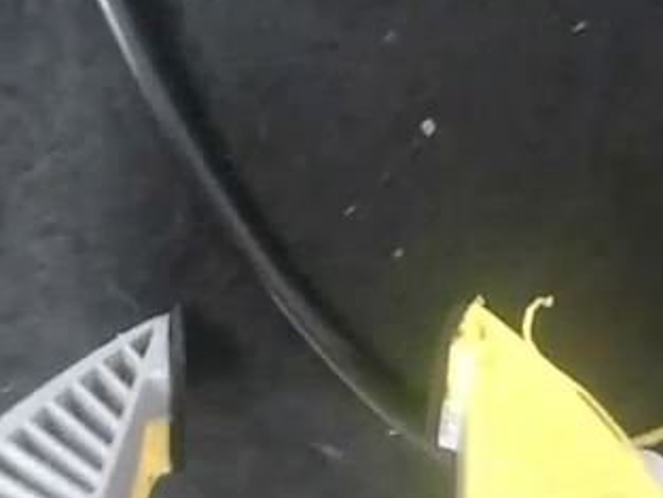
depth of point x=329, y=98 - 13 centimeters
point x=371, y=132 camera depth - 13 centimeters
Euclidean point x=329, y=98–point x=380, y=390 - 4 centimeters
range to point x=460, y=384 - 12 centimeters
point x=278, y=24 depth (from camera) - 12 centimeters
distance from camera to point x=316, y=369 - 14 centimeters
point x=350, y=293 camera depth - 14 centimeters
